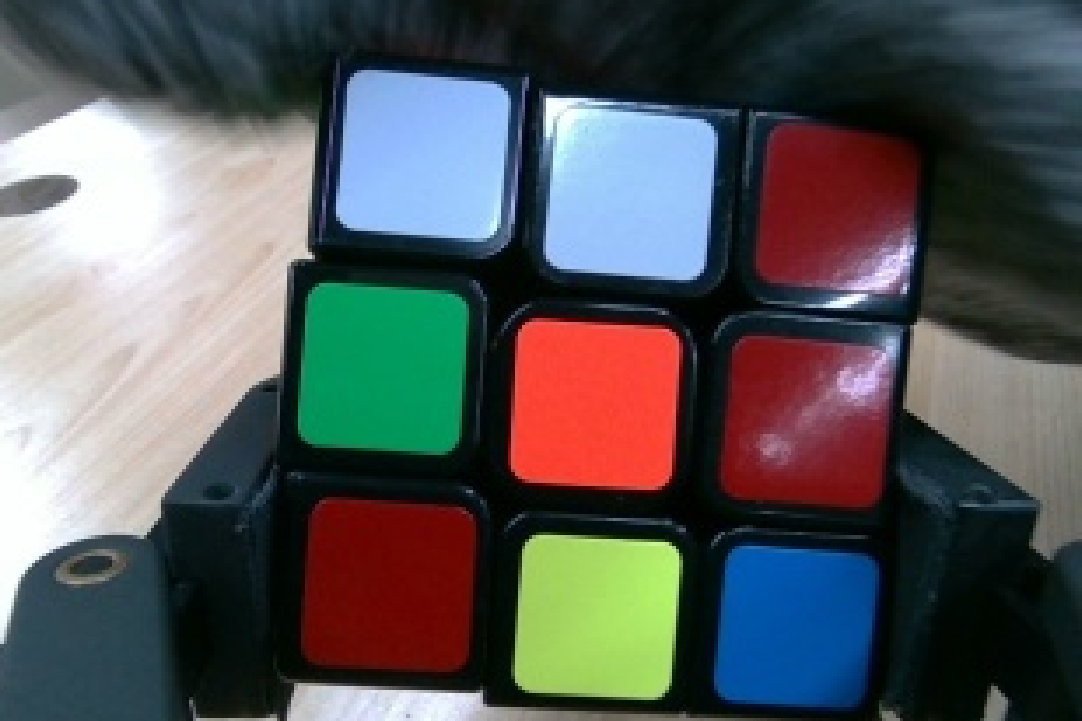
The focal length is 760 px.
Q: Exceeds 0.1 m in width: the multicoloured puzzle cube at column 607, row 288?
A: No
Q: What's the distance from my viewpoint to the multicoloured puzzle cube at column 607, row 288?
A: Maybe 7.7 cm.
